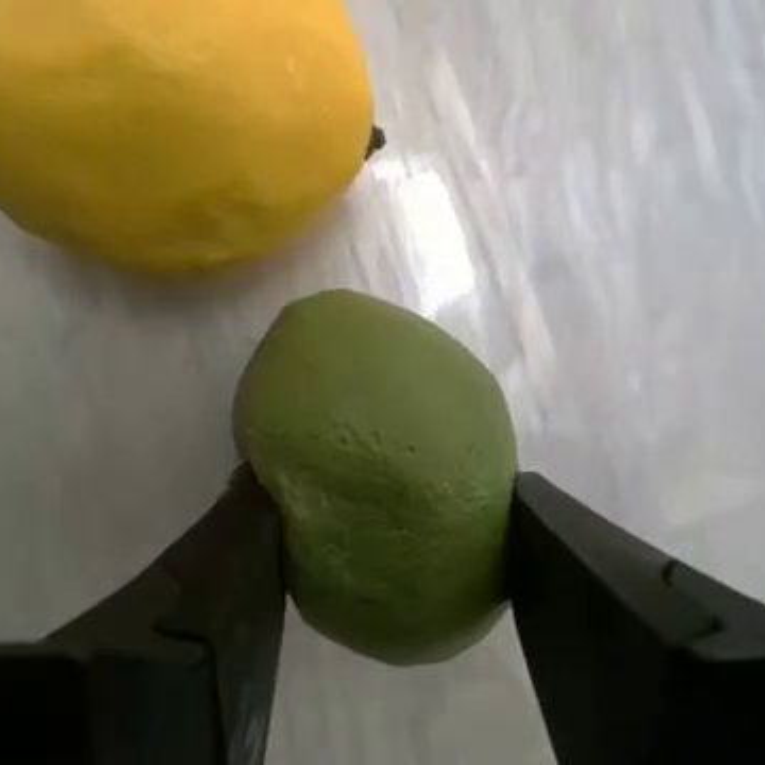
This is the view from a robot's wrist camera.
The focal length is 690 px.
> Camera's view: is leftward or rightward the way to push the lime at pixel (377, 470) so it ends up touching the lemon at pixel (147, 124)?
Leftward
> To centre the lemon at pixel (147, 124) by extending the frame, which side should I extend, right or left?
Left
